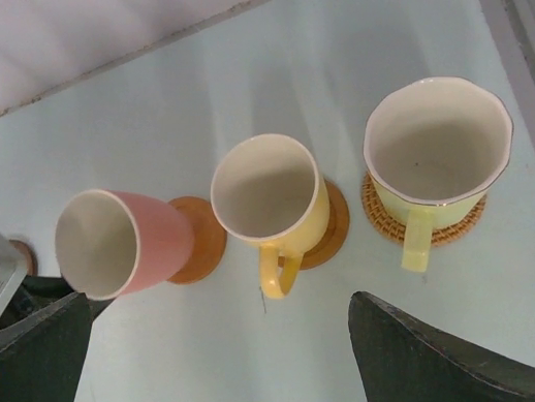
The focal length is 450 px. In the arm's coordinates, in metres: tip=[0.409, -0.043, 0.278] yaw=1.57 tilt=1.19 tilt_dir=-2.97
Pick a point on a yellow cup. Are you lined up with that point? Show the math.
Yellow cup: pixel (270, 198)
Going straight down, the gripper lands at: (337, 344)
Error right in the picture ≈ -0.042 m
Error up in the picture ≈ 0.122 m
Picture right, in the arm's axes = (cos(yaw), sin(yaw)) = (cos(1.57), sin(1.57)) = (0.001, 1.000)
Picture up, in the arm's axes = (-sin(yaw), cos(yaw)) = (-1.000, 0.001)
Move = error right * picture right + error up * picture up = -0.042 * (0.001, 1.000) + 0.122 * (-1.000, 0.001) = (-0.122, -0.042) m
Target = tip + move = (0.409, -0.043) + (-0.122, -0.042) = (0.287, -0.085) m
Length of the move = sqrt((-0.122)^2 + (-0.042)^2) = 0.129 m
Lined up (within 0.02 m)? 0.129 >= 0.02, so no
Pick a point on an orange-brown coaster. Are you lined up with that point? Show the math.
Orange-brown coaster: pixel (324, 250)
Going straight down, the gripper lands at: (337, 344)
Error right in the picture ≈ -0.004 m
Error up in the picture ≈ 0.081 m
Picture right, in the arm's axes = (cos(yaw), sin(yaw)) = (cos(1.57), sin(1.57)) = (0.001, 1.000)
Picture up, in the arm's axes = (-sin(yaw), cos(yaw)) = (-1.000, 0.001)
Move = error right * picture right + error up * picture up = -0.004 * (0.001, 1.000) + 0.081 * (-1.000, 0.001) = (-0.081, -0.004) m
Target = tip + move = (0.409, -0.043) + (-0.081, -0.004) = (0.328, -0.047) m
Length of the move = sqrt((-0.081)^2 + (-0.004)^2) = 0.081 m
Lined up (within 0.02 m)? 0.081 >= 0.02, so no
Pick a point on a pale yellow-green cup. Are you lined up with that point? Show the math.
Pale yellow-green cup: pixel (437, 142)
Going straight down, the gripper lands at: (337, 344)
Error right in the picture ≈ 0.092 m
Error up in the picture ≈ 0.141 m
Picture right, in the arm's axes = (cos(yaw), sin(yaw)) = (cos(1.57), sin(1.57)) = (0.001, 1.000)
Picture up, in the arm's axes = (-sin(yaw), cos(yaw)) = (-1.000, 0.001)
Move = error right * picture right + error up * picture up = 0.092 * (0.001, 1.000) + 0.141 * (-1.000, 0.001) = (-0.141, 0.092) m
Target = tip + move = (0.409, -0.043) + (-0.141, 0.092) = (0.268, 0.049) m
Length of the move = sqrt((-0.141)^2 + 0.092^2) = 0.168 m
Lined up (within 0.02 m)? 0.168 >= 0.02, so no
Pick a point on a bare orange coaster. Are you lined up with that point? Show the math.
Bare orange coaster: pixel (209, 247)
Going straight down, the gripper lands at: (337, 344)
Error right in the picture ≈ -0.116 m
Error up in the picture ≈ 0.095 m
Picture right, in the arm's axes = (cos(yaw), sin(yaw)) = (cos(1.57), sin(1.57)) = (0.001, 1.000)
Picture up, in the arm's axes = (-sin(yaw), cos(yaw)) = (-1.000, 0.001)
Move = error right * picture right + error up * picture up = -0.116 * (0.001, 1.000) + 0.095 * (-1.000, 0.001) = (-0.095, -0.116) m
Target = tip + move = (0.409, -0.043) + (-0.095, -0.116) = (0.314, -0.159) m
Length of the move = sqrt((-0.095)^2 + (-0.116)^2) = 0.150 m
Lined up (within 0.02 m)? 0.150 >= 0.02, so no
